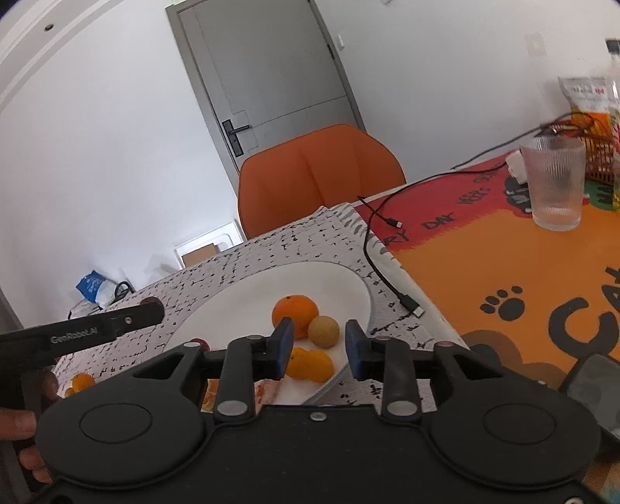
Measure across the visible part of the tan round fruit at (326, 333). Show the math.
Physical size: about 2.7 cm
Edge pixels: (309, 323), (338, 340)
Apparent size = sqrt((338 - 309)^2 + (340 - 323)^2) = 34 px
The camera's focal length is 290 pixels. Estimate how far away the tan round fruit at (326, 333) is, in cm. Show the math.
Depth = focal length * physical size / apparent size = 290 * 2.7 / 34 = 23.0 cm
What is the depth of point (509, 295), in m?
0.213
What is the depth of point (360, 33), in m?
1.062
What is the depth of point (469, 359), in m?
0.076
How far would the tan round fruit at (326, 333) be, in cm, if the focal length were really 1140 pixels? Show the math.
Depth = focal length * physical size / apparent size = 1140 * 2.7 / 34 = 90.5 cm
